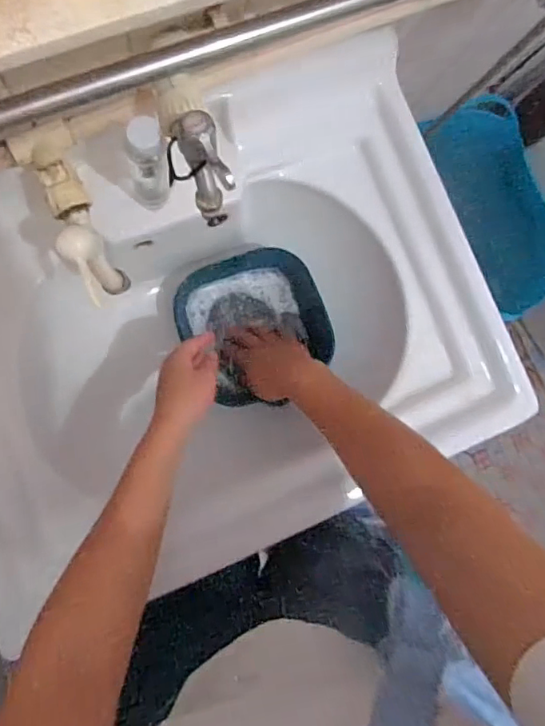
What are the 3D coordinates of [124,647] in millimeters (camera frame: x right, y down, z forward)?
(-107, 194, 393)

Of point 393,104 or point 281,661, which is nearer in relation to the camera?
point 281,661

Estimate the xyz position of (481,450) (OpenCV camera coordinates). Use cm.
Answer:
(56.3, 21.7, 151.5)

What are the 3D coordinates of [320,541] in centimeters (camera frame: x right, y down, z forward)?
(4.2, 16.6, 54.2)

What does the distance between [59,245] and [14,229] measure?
0.552 ft

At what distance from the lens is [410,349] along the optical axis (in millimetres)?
623

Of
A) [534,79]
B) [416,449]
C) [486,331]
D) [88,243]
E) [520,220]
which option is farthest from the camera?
[520,220]

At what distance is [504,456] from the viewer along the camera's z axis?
152.2 cm

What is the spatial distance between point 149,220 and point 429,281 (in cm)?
34.9

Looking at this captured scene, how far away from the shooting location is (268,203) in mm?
648

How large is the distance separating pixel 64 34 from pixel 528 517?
164.2 cm

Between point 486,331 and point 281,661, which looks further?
point 486,331

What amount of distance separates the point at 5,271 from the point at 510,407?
0.578m

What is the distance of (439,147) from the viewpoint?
112.2 centimetres

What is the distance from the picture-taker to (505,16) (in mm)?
643

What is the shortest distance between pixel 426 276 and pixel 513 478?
110.7 cm

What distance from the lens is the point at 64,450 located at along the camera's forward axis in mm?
560

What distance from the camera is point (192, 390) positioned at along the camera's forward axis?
491mm

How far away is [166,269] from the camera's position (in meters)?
0.666

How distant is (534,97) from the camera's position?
1.020m

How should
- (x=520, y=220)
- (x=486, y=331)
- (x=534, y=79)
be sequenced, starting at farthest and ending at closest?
1. (x=520, y=220)
2. (x=534, y=79)
3. (x=486, y=331)

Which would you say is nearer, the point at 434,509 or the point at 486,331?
the point at 434,509

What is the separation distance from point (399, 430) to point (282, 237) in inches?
12.54
